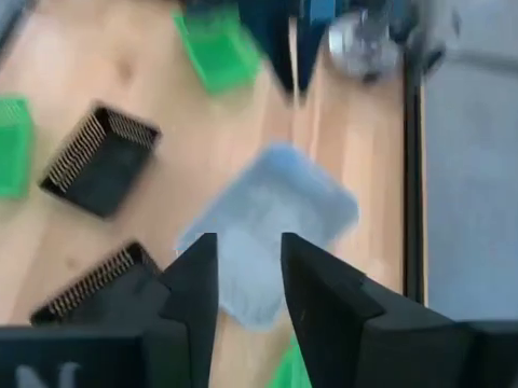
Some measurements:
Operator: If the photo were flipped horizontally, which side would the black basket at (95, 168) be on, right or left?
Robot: Right.
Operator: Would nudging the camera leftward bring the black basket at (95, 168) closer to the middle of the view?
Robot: Yes.
